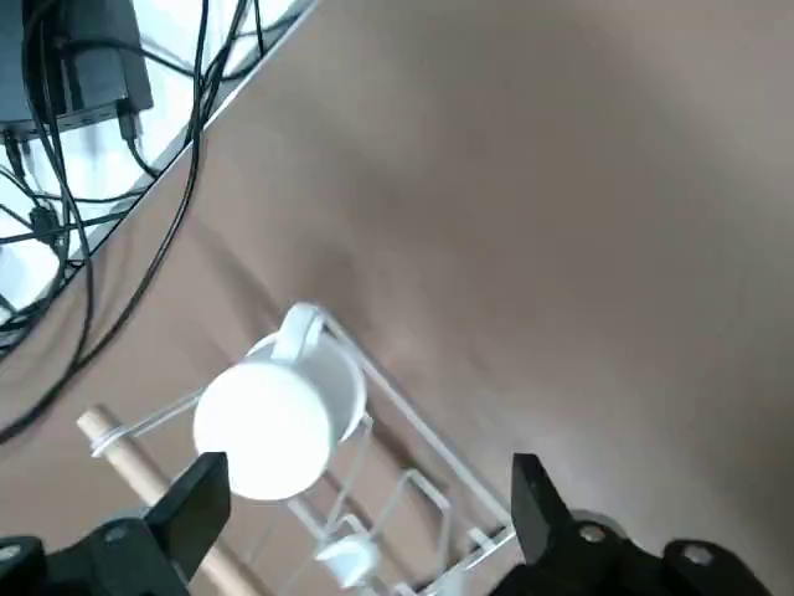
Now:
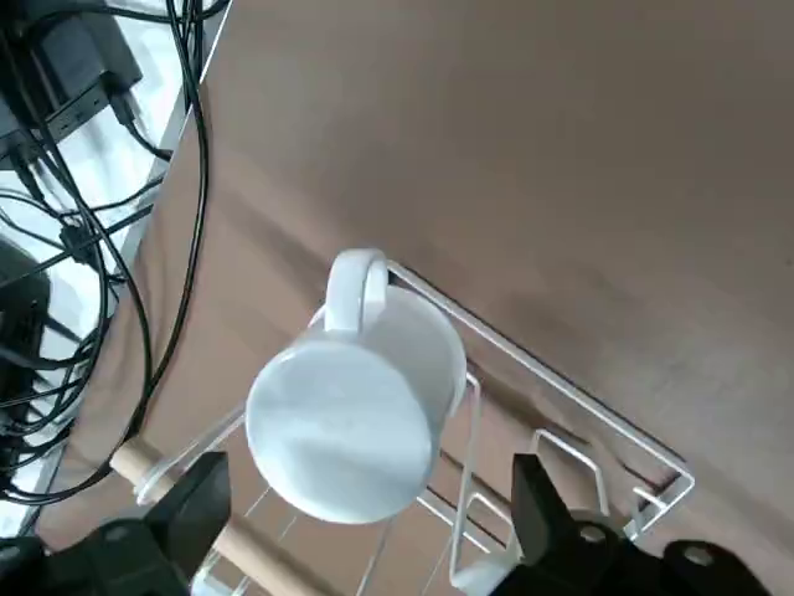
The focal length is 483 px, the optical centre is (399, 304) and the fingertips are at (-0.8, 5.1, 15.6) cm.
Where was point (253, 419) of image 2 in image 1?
[202, 410]
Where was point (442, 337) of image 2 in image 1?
[351, 379]
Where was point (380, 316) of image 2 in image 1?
[312, 354]
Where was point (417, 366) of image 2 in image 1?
[330, 397]
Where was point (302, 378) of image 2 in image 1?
[250, 388]
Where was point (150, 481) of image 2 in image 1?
[108, 441]
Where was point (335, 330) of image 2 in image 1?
[280, 358]
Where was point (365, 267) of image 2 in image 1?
[311, 317]
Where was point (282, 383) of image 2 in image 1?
[235, 389]
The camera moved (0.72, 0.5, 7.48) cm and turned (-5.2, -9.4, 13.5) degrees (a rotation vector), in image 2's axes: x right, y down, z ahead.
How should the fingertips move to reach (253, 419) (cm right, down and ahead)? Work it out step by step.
Match in image 1: (202, 410)
Lens distortion: small
With the camera's turn undone = (202, 410) rotated by (5.2, 9.4, -13.5) degrees = (314, 392)
Shift in x = 314 − 253 = 61 px
Pixels from centre = 314 − 399 = -85 px
Depth = (focal length × move right − pixels from centre × move ahead) ÷ shift = (483 × 0.72 − (-85) × 7.48) ÷ 61 = (347.76 − (-635.8)) ÷ 61 = 983.56 ÷ 61 = 16.1 cm
Right of the camera = (x − centre x) × depth ÷ focal length = (253 − 399) × 16.1 ÷ 483 = -4.9 cm
Down from the camera = (y − centre y) × depth ÷ focal length = (419 − 304) × 16.1 ÷ 483 = 3.8 cm
From the fingertips = (right, down, depth) − fingertips = (-4.9, 3.8, 16.1) − (-0.8, 5.1, 15.6) = (-4.1, -1.3, 0.5) cm
If I closed now, would that point be between the fingertips? maybe
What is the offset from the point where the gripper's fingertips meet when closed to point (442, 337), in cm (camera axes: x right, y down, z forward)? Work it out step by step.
Match in image 1: (351, 379)
Lens distortion: small
With the camera's turn undone = (351, 379) rotated by (5.2, 9.4, -13.5) degrees = (443, 335)
Shift in y = 335 − 337 = -2 px, too small to triangulate
Depth by eye ≈ 19.2 cm
Right of the camera = (x − centre x) × depth ÷ focal length = (442 − 399) × 19.2 ÷ 483 = 1.7 cm
Down from the camera = (y − centre y) × depth ÷ focal length = (337 − 304) × 19.2 ÷ 483 = 1.3 cm
From the fingertips = (right, down, depth) − fingertips = (1.7, 1.3, 19.2) − (-0.8, 5.1, 15.6) = (2.5, -3.8, 3.6) cm
If I closed now, would that point be between the fingertips? no
